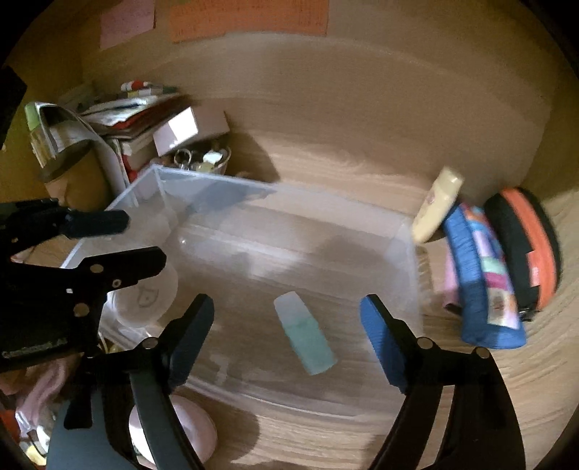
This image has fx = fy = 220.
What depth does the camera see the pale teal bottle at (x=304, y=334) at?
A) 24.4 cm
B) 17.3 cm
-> B
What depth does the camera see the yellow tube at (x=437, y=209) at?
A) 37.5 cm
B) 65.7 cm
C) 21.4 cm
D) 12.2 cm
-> C
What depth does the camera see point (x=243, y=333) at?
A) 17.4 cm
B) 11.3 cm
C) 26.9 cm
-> A
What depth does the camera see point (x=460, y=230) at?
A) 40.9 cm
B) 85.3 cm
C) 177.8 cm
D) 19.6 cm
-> D
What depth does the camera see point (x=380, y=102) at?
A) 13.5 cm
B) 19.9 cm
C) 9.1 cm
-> B
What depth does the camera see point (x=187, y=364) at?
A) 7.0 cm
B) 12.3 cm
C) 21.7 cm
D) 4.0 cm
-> A
